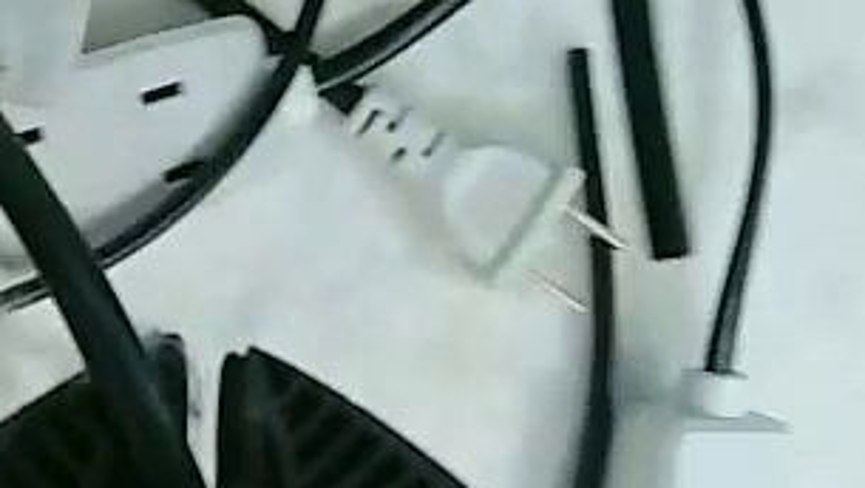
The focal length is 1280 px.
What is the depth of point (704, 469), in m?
0.214
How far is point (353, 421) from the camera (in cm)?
12.2
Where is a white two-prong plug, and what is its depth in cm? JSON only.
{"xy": [506, 208], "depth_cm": 21.1}
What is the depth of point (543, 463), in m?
0.228
